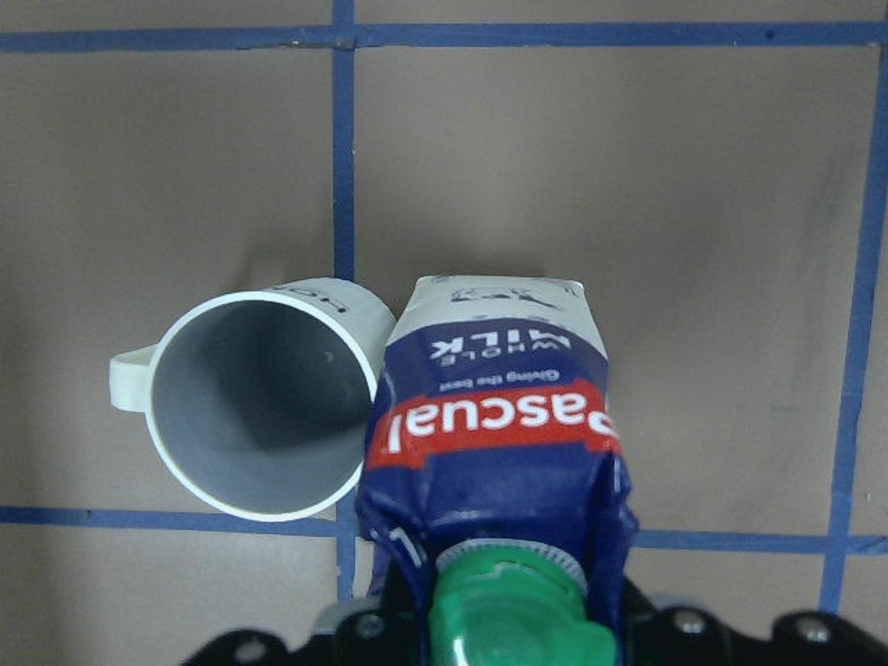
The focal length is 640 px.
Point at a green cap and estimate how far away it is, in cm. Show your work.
Location: (507, 609)
Opposite edges: (433, 605), (583, 605)
Size in the image = 583 - 433 = 150 px
Real size: about 2.8 cm
Depth = focal length * real size / size in the image = 640 * 2.8 / 150 = 11.9 cm
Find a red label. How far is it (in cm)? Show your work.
Location: (565, 412)
Opposite edges: (375, 432), (608, 416)
Size in the image = sqrt((608 - 375)^2 + (432 - 416)^2) = 234 px
Real size: about 5.6 cm
Depth = focal length * real size / size in the image = 640 * 5.6 / 234 = 15.3 cm
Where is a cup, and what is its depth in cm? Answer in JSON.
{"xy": [254, 391], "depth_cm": 29.7}
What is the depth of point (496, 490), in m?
0.137
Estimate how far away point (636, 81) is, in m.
0.285
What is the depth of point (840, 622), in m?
0.106
